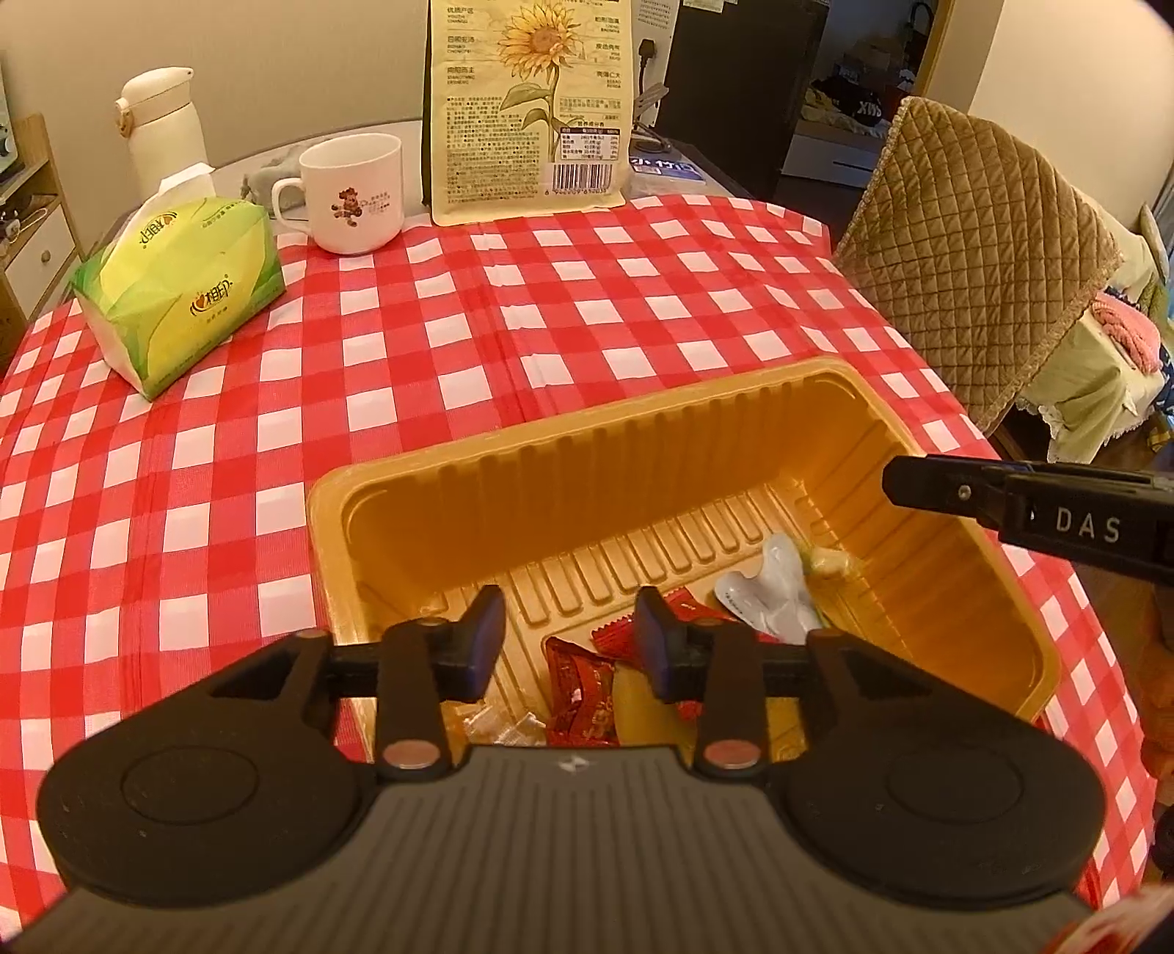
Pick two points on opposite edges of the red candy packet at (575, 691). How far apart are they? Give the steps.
Physical size ≈ 2.4 cm
Opposite edges: (550, 693), (612, 690)
Apparent size = √((612 − 550)² + (693 − 690)²) = 62 px
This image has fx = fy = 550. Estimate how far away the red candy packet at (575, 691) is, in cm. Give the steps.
Depth = focal length × physical size ÷ apparent size = 550 × 2.4 ÷ 62 = 21.3 cm
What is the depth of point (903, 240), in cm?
71.6
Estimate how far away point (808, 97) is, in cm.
249.0
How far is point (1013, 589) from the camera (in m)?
0.19
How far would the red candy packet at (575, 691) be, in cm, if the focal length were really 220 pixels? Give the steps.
Depth = focal length × physical size ÷ apparent size = 220 × 2.4 ÷ 62 = 8.5 cm
